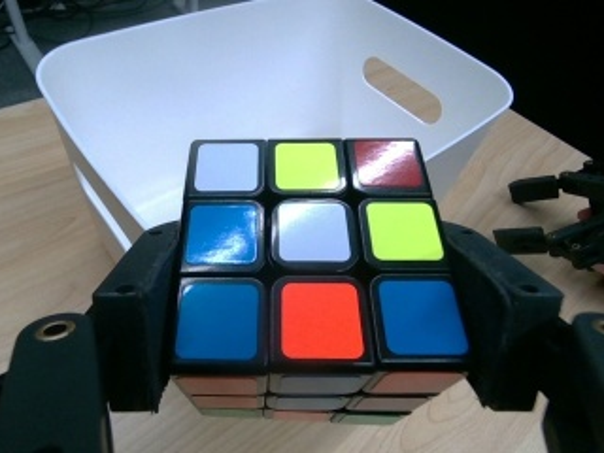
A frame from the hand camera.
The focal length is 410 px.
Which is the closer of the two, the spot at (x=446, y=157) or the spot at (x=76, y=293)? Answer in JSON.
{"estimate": "spot at (x=446, y=157)"}
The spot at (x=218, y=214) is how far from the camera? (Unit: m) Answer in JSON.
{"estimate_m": 0.079}
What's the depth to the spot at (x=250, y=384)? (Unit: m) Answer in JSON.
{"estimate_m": 0.068}
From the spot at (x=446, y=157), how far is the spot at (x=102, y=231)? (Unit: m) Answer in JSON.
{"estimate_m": 0.220}
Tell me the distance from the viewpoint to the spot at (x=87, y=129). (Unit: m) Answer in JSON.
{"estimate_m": 0.255}
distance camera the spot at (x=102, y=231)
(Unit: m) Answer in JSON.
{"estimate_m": 0.265}
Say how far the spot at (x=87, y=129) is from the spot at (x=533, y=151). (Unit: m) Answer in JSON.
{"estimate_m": 0.485}
